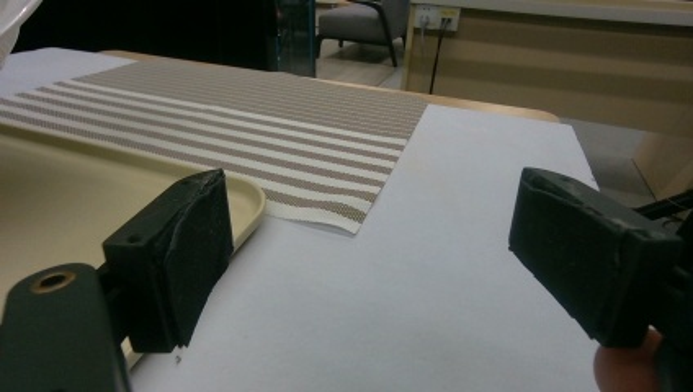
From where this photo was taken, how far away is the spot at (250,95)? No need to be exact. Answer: 43 cm
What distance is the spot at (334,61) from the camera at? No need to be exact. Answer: 337 cm
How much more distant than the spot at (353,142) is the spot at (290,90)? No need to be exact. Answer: 12 cm
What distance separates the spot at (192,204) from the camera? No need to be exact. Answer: 8 cm
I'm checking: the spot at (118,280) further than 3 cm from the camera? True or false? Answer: True
